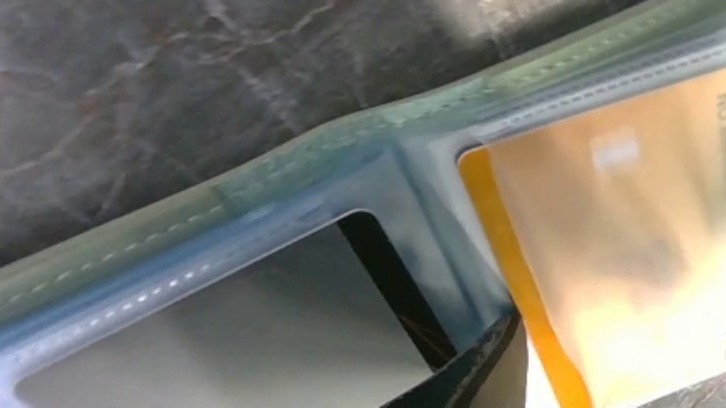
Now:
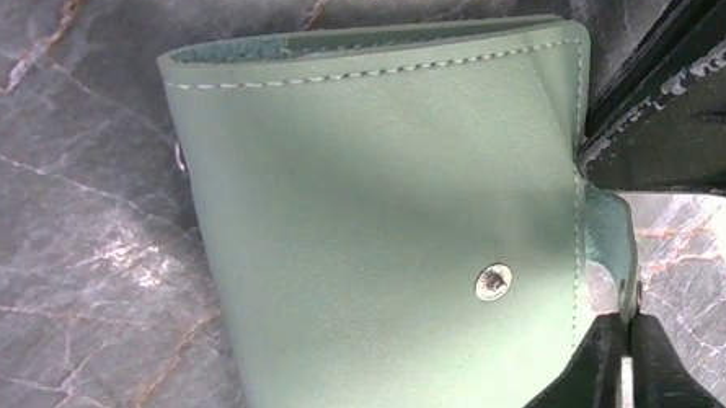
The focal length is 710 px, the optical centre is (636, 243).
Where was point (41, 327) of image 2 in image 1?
out of view
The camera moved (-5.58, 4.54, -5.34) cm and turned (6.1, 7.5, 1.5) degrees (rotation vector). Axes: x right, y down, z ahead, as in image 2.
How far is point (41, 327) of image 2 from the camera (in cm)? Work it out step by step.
Same point in image 1: out of view, so can't triangulate
Depth ≈ 12.0 cm
